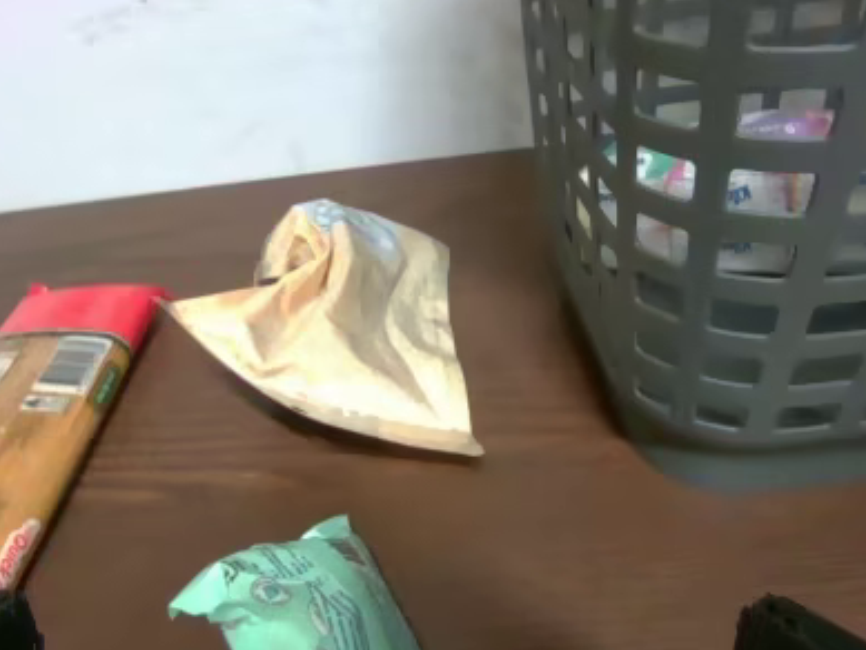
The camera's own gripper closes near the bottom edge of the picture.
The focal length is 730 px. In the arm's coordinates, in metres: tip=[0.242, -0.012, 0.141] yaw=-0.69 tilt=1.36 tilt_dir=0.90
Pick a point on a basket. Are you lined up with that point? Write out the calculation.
Basket: pixel (831, 335)
Where the gripper would land if lowered straight down: below the picture
Offset right in the picture ≈ 0.141 m
Offset up in the picture ≈ 0.140 m
Picture right, in the arm's axes = (cos(yaw), sin(yaw)) = (cos(-0.69), sin(-0.69)) = (0.771, -0.637)
Picture up, in the arm's axes = (-sin(yaw), cos(yaw)) = (0.637, 0.771)
Move = offset right × picture right + offset up × picture up = 0.141 × (0.771, -0.637) + 0.140 × (0.637, 0.771) = (0.198, 0.018) m
Goal = tip + move = (0.242, -0.012) + (0.198, 0.018) = (0.440, 0.006) m
Distance to move = √(0.198² + 0.018²) = 0.199 m
Lined up (within 0.02 m)? 0.199 ≥ 0.02, so no
